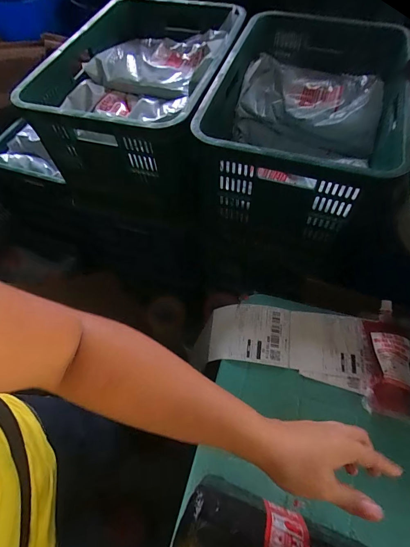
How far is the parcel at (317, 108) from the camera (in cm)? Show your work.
Opposite edges: (239, 93), (379, 122)
Physical size ≈ 35.8 cm
Size in pixels = √((379 - 239)² + (122 - 93)²) = 143 px
Focal length ≈ 310 px
Distance = focal length × physical size / size in pixels = 310 × 35.8 / 143 = 77.6 cm
